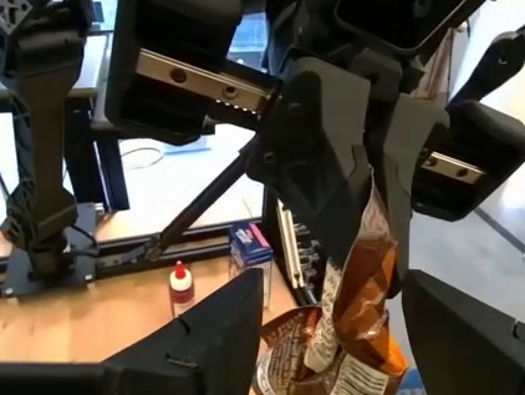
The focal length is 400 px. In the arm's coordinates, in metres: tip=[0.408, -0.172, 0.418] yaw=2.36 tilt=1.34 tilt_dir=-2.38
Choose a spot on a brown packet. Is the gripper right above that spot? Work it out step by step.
Brown packet: pixel (343, 343)
Where the gripper would land: (318, 346)
Gap right in the picture: about 0.006 m
Gap up in the picture: about -0.004 m
Picture right, in the arm's axes = (cos(yaw), sin(yaw)) = (cos(2.36), sin(2.36)) = (-0.710, 0.704)
Picture up, in the arm's axes = (-sin(yaw), cos(yaw)) = (-0.704, -0.710)
Move = gap right * picture right + gap up * picture up = 0.006 * (-0.710, 0.704) + (-0.004) * (-0.704, -0.710) = (-0.001, 0.007) m
New position = tip + move = (0.408, -0.172) + (-0.001, 0.007) = (0.407, -0.165) m
Distance to move = sqrt((-0.001)^2 + 0.007^2) = 0.007 m
Lined up (within 0.02 m)? 0.007 < 0.02, so yes
